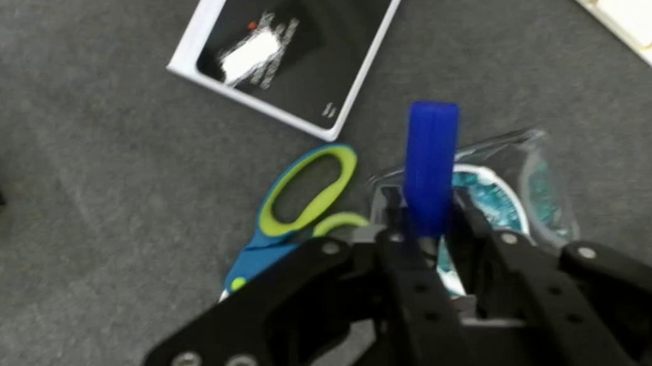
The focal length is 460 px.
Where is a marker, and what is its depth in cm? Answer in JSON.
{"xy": [432, 155], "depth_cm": 15.6}
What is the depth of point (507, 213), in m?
0.272
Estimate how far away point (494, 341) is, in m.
0.091
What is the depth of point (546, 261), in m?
0.118
